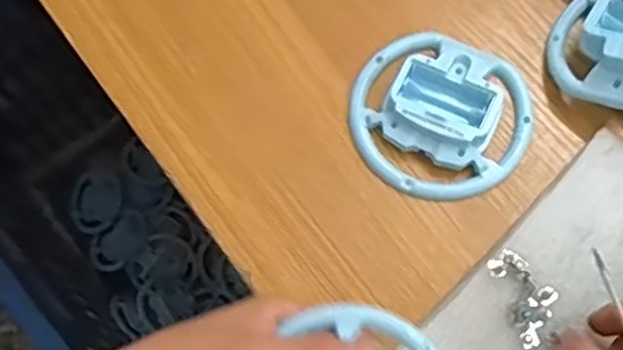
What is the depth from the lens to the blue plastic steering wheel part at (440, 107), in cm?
40.8
